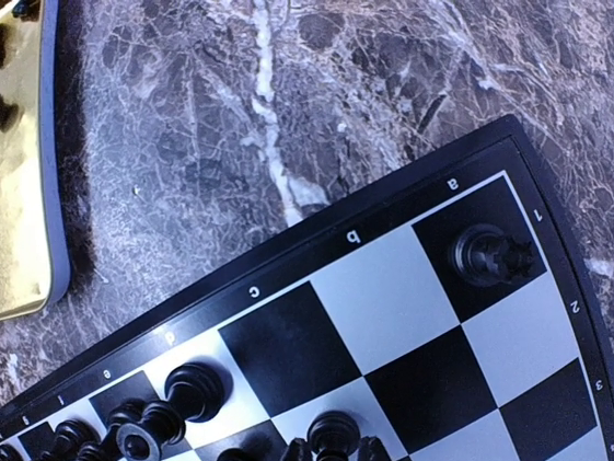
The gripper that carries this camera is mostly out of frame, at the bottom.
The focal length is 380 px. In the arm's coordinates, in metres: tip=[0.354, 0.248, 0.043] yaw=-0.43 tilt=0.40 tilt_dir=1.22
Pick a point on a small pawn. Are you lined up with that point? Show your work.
Small pawn: pixel (72, 433)
Spot straight below the gripper: (334, 454)
Offset right in the picture ≈ -0.097 m
Offset up in the picture ≈ -0.011 m (measured parallel to the ground, though from here the point appears above the landing spot)
Picture right, in the arm's axes = (cos(yaw), sin(yaw)) = (cos(-0.43), sin(-0.43)) = (0.909, -0.417)
Picture up, in the arm's axes = (-sin(yaw), cos(yaw)) = (0.417, 0.909)
Move = offset right × picture right + offset up × picture up = -0.097 × (0.909, -0.417) + (-0.011) × (0.417, 0.909) = (-0.093, 0.030) m
New position = tip + move = (0.354, 0.248) + (-0.093, 0.030) = (0.261, 0.278) m
Distance to move = √((-0.093)² + 0.030²) = 0.098 m
Lined up (within 0.02 m)? 0.098 ≥ 0.02, so no
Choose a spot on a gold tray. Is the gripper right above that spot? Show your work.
Gold tray: pixel (31, 260)
Spot straight below the gripper: (334, 454)
Offset right in the picture ≈ -0.131 m
Offset up in the picture ≈ 0.053 m
Picture right, in the arm's axes = (cos(yaw), sin(yaw)) = (cos(-0.43), sin(-0.43)) = (0.909, -0.417)
Picture up, in the arm's axes = (-sin(yaw), cos(yaw)) = (0.417, 0.909)
Move = offset right × picture right + offset up × picture up = -0.131 × (0.909, -0.417) + 0.053 × (0.417, 0.909) = (-0.097, 0.103) m
New position = tip + move = (0.354, 0.248) + (-0.097, 0.103) = (0.257, 0.351) m
Distance to move = √((-0.097)² + 0.103²) = 0.141 m
Lined up (within 0.02 m)? 0.141 ≥ 0.02, so no
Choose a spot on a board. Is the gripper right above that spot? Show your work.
Board: pixel (483, 385)
Spot straight below the gripper: (334, 454)
Offset right in the picture ≈ 0.044 m
Offset up in the picture ≈ 0.014 m
Picture right, in the arm's axes = (cos(yaw), sin(yaw)) = (cos(-0.43), sin(-0.43)) = (0.909, -0.417)
Picture up, in the arm's axes = (-sin(yaw), cos(yaw)) = (0.417, 0.909)
Move = offset right × picture right + offset up × picture up = 0.044 × (0.909, -0.417) + 0.014 × (0.417, 0.909) = (0.046, -0.006) m
New position = tip + move = (0.354, 0.248) + (0.046, -0.006) = (0.400, 0.242) m
Distance to move = √(0.046² + (-0.006)²) = 0.046 m
Lined up (within 0.02 m)? 0.046 ≥ 0.02, so no
